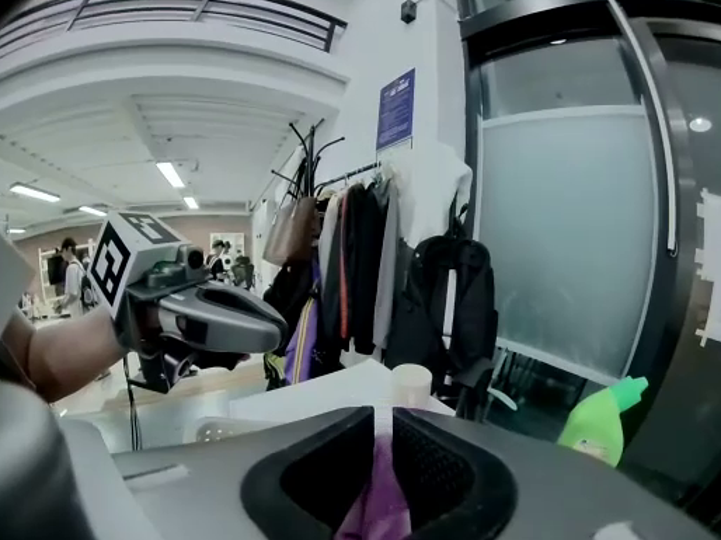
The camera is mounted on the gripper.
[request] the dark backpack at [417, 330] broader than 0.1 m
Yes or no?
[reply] Yes
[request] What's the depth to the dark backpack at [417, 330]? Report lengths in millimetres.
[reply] Approx. 599 mm
